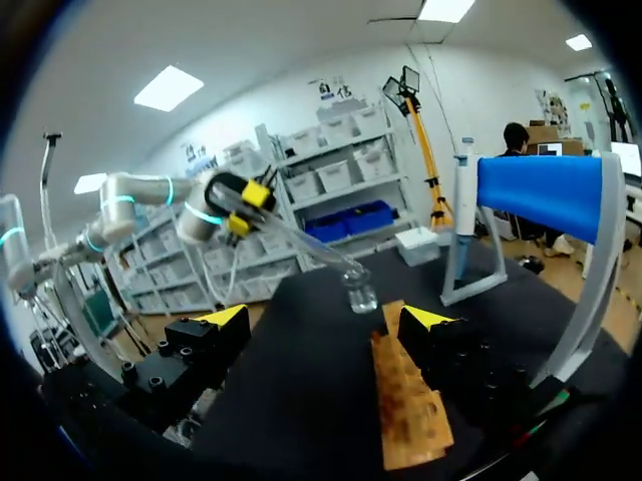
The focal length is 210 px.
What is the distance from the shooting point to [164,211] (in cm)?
206.7

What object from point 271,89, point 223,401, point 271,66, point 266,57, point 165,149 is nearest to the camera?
point 223,401

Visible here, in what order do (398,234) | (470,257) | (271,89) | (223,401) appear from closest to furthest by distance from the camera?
(223,401)
(470,257)
(398,234)
(271,89)

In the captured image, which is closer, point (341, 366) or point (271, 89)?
point (341, 366)

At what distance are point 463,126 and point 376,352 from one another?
2.787 m

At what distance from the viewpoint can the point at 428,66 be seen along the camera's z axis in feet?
5.928

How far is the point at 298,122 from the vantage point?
2189mm

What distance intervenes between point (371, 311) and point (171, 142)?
11.425ft

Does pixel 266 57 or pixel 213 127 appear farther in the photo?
pixel 213 127

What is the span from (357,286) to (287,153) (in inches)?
74.53

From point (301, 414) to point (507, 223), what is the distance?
7.851 feet

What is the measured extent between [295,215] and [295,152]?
63.9cm

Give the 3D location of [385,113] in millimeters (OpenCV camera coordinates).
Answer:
(553, -1103, 1659)

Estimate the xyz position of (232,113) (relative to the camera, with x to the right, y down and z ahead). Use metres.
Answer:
(-1.193, -1.546, 2.210)

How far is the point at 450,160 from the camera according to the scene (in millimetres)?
2079

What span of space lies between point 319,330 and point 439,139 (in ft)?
8.141

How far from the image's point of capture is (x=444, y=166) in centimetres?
211.1

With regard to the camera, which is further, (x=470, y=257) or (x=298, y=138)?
(x=298, y=138)

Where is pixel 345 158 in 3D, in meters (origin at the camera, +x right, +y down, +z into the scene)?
(0.219, -0.813, 2.180)

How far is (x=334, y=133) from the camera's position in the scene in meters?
1.758

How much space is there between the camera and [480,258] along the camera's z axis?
0.447m

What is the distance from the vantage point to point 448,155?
206.8 centimetres

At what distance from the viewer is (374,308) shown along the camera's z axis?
444 mm
